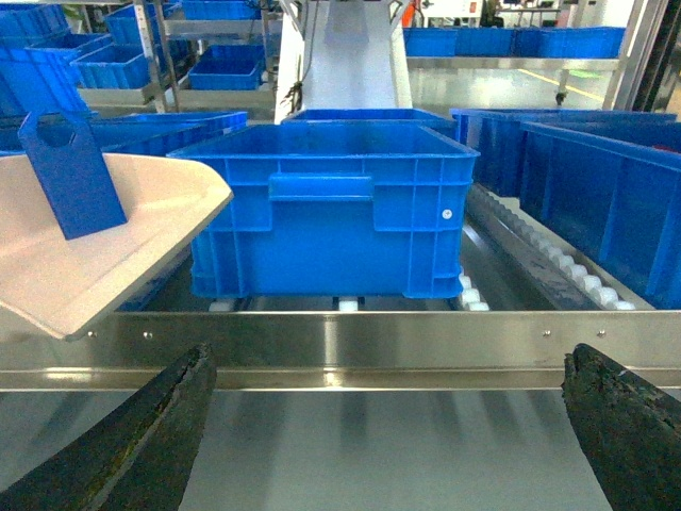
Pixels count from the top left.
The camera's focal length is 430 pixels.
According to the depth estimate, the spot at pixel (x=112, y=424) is 7.2cm from the camera.
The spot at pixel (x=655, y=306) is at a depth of 48.6cm.
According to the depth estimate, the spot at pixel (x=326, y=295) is 50.5cm from the camera.
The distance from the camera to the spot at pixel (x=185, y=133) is 76.8cm.
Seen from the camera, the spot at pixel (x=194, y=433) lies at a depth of 8.9cm.
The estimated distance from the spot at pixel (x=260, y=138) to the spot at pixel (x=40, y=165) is 50.2cm.
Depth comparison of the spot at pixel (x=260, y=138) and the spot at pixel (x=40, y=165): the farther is the spot at pixel (x=260, y=138).
